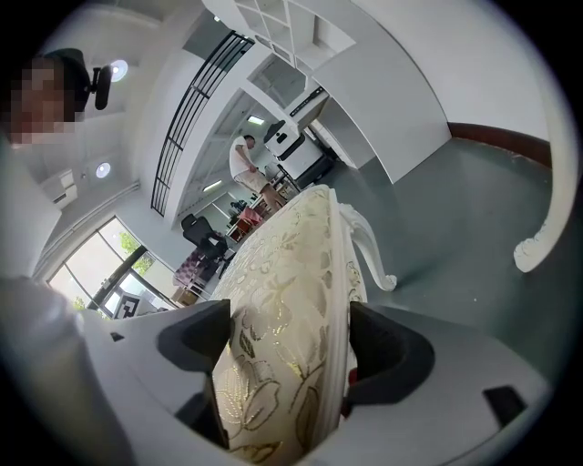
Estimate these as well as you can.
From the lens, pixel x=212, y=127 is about 7.7 feet away.
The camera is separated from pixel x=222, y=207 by 18.5 feet.
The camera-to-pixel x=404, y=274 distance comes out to 1.2 feet.
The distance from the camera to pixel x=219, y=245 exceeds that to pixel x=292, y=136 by 1.3 feet.
